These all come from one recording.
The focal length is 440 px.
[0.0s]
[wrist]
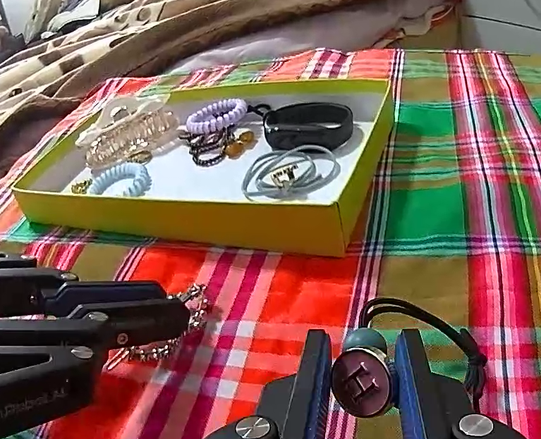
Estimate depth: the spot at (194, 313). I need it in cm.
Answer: About 20.9 cm.
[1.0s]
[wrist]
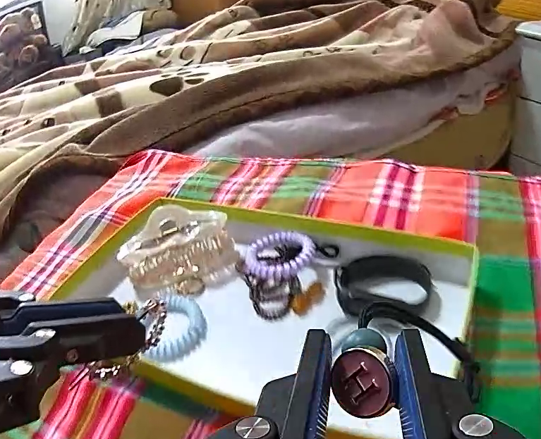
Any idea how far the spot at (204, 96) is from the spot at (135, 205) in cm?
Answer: About 30.2 cm.
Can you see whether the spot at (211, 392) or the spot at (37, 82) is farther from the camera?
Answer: The spot at (37, 82).
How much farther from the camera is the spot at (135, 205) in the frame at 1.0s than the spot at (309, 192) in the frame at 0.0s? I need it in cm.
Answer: 17.9 cm.
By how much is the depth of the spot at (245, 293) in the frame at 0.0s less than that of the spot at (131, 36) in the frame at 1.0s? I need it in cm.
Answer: 200.9 cm.
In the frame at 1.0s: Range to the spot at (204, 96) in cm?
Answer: About 67.9 cm.
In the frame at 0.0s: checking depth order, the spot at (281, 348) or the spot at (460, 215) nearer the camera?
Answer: The spot at (281, 348).
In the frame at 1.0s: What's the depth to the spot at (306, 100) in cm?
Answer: About 67.3 cm.
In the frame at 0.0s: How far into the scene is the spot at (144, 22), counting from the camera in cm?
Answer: About 111.9 cm.
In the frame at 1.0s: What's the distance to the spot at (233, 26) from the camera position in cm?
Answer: About 134.3 cm.
